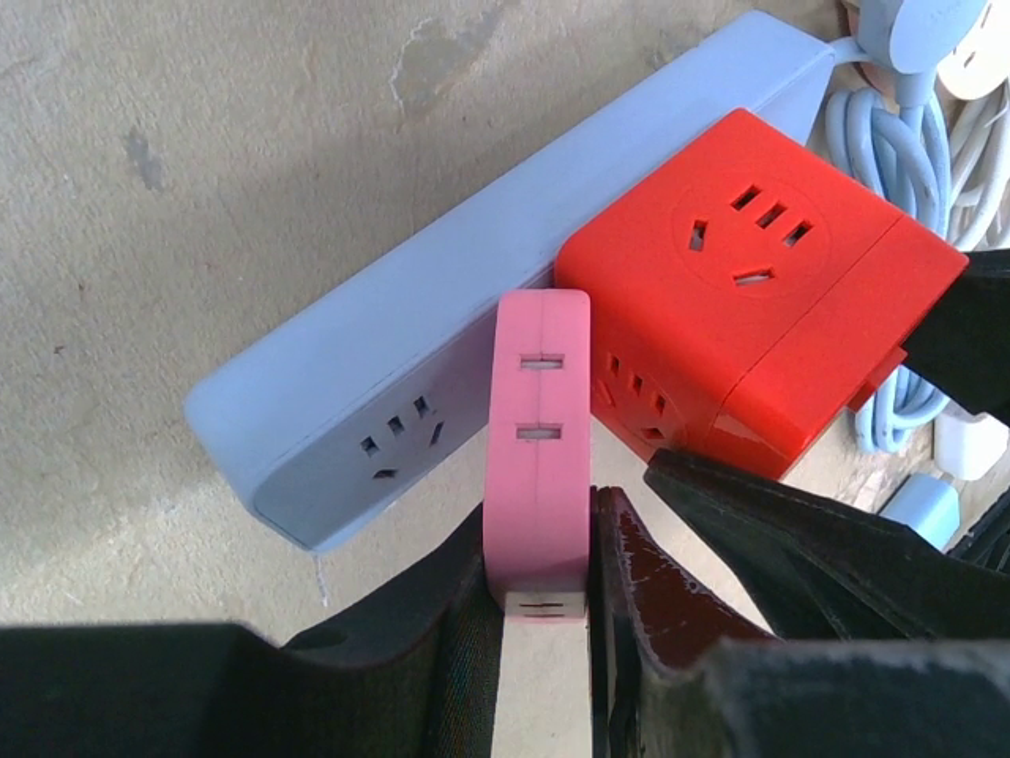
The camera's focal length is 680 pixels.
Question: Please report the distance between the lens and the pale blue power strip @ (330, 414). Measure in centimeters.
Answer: ~11.8 centimeters.

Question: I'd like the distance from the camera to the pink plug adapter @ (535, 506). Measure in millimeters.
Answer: ~103 millimeters.

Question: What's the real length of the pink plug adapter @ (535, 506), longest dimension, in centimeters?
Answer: ~5.6 centimeters.

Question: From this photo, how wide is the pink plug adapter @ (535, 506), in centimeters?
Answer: ~1.6 centimeters.

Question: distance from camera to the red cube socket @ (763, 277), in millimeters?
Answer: ~127 millimeters.

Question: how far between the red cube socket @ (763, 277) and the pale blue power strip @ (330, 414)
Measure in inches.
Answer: ~3.2 inches.

